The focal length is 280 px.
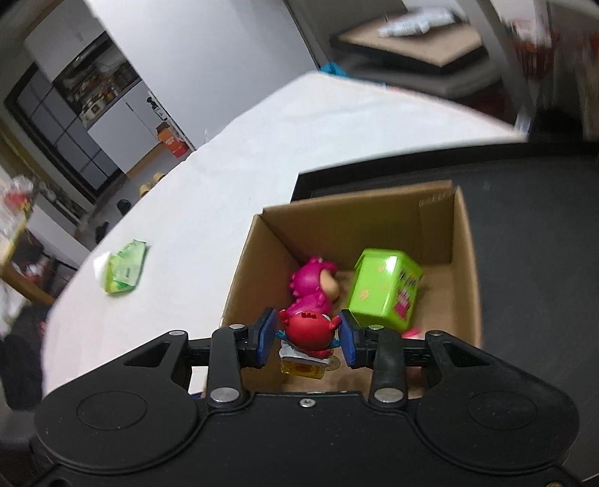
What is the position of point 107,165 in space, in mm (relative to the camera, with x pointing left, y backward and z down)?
(2207, -2404, -901)

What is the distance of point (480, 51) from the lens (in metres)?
0.424

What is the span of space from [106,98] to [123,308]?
2637 mm

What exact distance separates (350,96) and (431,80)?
168mm

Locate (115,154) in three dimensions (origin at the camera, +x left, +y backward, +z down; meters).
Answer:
(1.799, -2.055, -0.866)

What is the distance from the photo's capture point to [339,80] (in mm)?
517

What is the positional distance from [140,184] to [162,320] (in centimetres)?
209.5

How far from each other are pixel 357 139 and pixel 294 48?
1350 millimetres

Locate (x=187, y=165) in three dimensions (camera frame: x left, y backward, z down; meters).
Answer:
(0.280, -0.591, -0.190)

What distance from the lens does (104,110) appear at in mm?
1789

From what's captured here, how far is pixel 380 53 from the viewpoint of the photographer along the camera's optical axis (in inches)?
19.11

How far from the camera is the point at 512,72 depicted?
1.044 feet

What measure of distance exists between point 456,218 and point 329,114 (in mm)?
363

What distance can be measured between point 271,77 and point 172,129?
89.6 cm

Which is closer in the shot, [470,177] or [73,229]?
[470,177]

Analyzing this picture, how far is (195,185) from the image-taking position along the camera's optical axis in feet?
1.668

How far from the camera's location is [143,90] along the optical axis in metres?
1.854

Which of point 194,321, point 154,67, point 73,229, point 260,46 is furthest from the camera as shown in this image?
point 73,229

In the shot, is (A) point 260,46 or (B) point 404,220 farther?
(A) point 260,46

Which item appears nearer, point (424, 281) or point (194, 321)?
point (424, 281)

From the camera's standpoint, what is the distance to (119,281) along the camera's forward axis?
1.295 feet

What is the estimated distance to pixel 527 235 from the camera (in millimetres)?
199

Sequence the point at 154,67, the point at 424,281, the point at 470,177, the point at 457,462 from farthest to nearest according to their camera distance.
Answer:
the point at 154,67, the point at 470,177, the point at 424,281, the point at 457,462
